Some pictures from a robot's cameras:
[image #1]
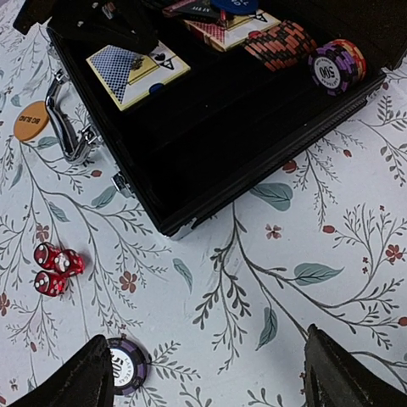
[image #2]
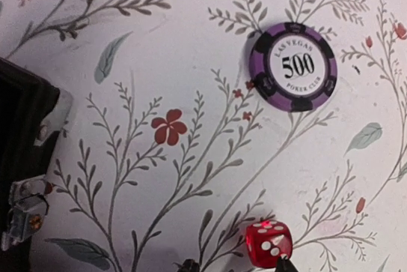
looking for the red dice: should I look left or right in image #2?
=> right
